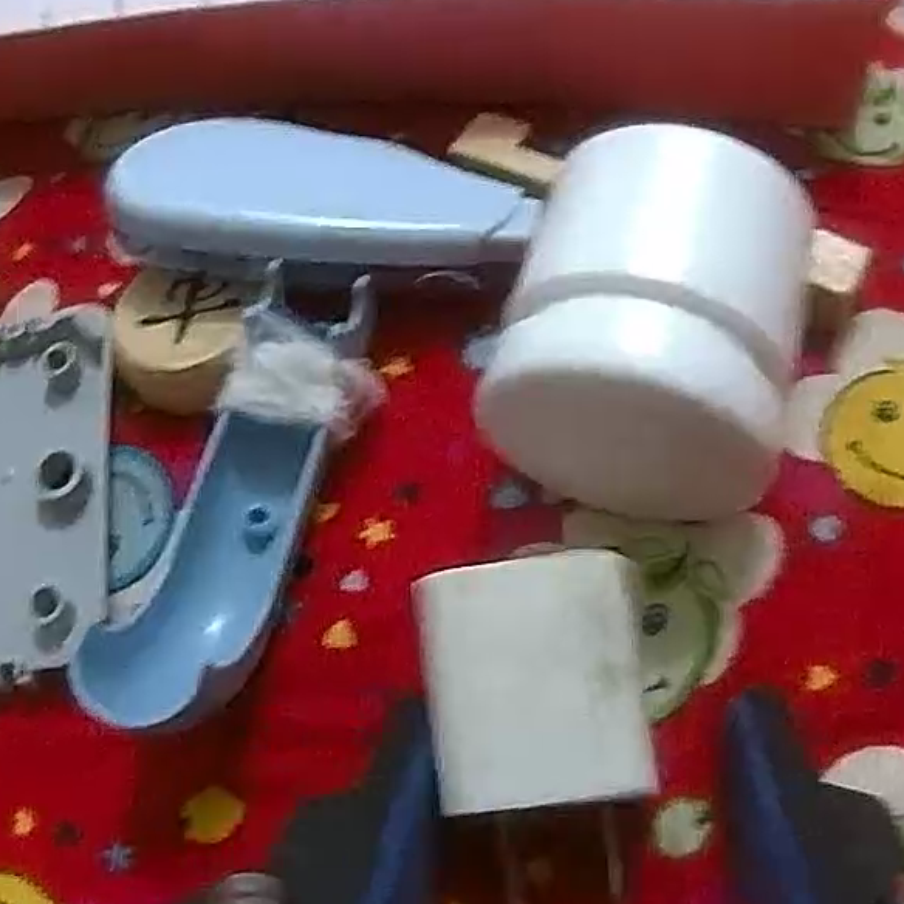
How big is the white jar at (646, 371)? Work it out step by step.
Real size: about 5.5 cm
Opposite edges: (601, 507), (725, 136)
Apparent size = sqrt((725 - 601)^2 + (507 - 136)^2) = 391 px
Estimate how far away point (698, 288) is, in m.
0.116
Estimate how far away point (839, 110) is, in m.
0.173
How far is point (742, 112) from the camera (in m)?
0.176
